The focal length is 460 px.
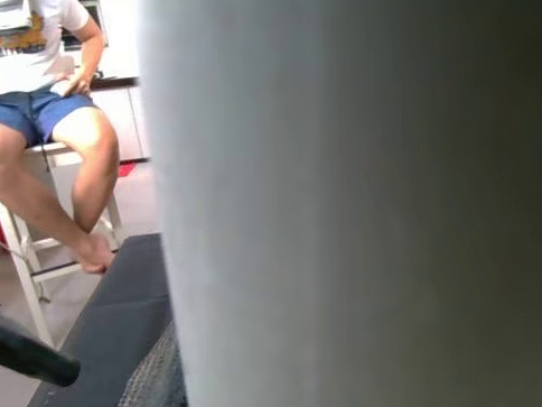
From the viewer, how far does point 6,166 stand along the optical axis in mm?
1105

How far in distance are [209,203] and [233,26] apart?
0.019m

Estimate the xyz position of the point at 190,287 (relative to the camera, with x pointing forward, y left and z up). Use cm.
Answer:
(5.7, 1.0, -1.1)

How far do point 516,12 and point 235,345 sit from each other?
46mm

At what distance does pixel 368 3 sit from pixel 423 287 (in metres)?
0.029

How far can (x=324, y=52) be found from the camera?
4.2 centimetres

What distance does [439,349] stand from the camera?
50 mm

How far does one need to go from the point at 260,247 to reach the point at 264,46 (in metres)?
0.021

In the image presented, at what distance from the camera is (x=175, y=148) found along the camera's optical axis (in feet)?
0.170

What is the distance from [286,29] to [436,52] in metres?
0.014

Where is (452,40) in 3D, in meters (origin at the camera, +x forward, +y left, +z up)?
(0.040, -0.016, 0.015)

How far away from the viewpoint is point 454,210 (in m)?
0.044

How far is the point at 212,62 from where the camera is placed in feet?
0.150

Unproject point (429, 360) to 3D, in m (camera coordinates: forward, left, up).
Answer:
(0.050, -0.018, -0.018)

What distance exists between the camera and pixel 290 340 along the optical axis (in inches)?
2.09

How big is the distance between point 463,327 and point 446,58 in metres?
0.028

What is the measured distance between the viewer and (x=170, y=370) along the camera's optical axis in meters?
0.067

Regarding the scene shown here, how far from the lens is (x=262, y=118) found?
0.149 feet
